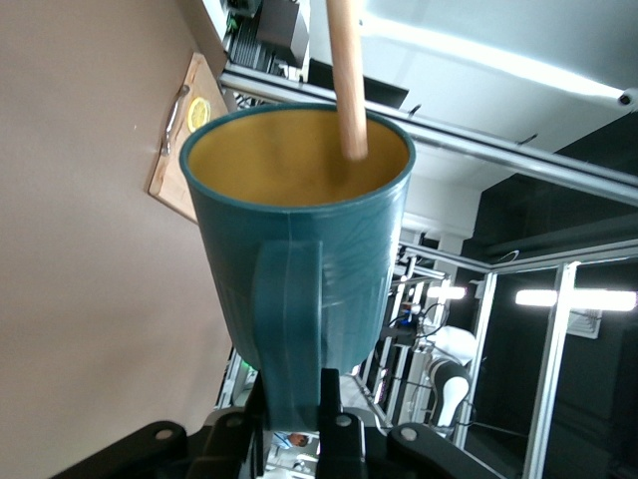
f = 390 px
1. Report the depth value at the spot at <361, 247>. I need it in cm.
11
2. The spot at <127, 420> vs the spot at <108, 462>, which is nearer the lens?
spot at <108, 462>
3. How far is the spot at <127, 420> from the spot at <441, 147>, in cm?
81
4. What's the camera's distance to the spot at <335, 108>, in cm?
15
5. is the spot at <441, 147> closer than 32 centimetres to the camera
Nope
